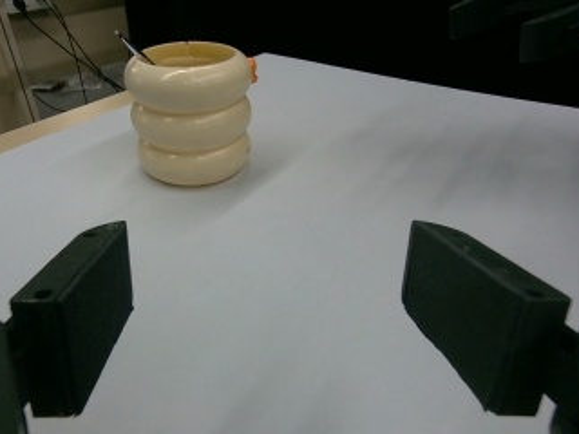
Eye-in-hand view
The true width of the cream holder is 10 cm.
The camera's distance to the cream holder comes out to 29 cm.
